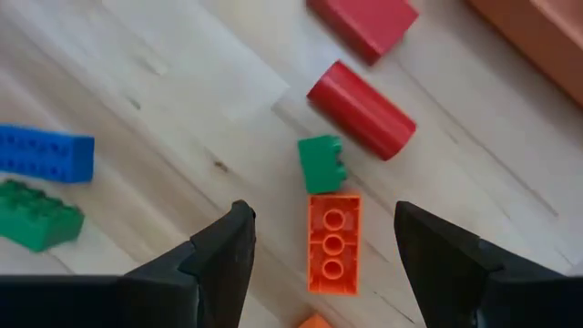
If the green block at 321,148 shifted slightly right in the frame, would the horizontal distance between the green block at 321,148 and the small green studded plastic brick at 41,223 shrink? no
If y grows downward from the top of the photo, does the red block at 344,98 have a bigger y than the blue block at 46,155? no
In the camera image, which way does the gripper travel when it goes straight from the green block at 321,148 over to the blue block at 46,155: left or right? left
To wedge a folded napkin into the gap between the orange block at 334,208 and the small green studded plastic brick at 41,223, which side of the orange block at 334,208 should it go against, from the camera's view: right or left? left
